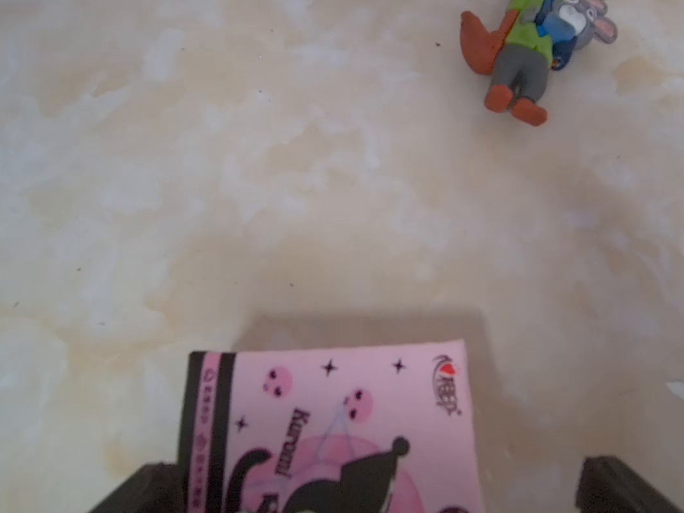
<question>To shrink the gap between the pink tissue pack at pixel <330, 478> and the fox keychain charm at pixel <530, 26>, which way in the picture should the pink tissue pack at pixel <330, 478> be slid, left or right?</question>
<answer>right</answer>
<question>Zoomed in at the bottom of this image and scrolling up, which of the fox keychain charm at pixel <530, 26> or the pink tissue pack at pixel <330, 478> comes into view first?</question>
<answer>the pink tissue pack</answer>
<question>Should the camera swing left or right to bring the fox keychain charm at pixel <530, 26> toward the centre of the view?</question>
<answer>right</answer>
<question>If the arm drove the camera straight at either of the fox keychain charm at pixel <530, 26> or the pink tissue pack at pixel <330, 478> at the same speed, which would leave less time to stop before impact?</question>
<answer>the pink tissue pack</answer>
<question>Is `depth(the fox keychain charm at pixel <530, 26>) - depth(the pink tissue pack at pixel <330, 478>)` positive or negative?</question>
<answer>positive</answer>
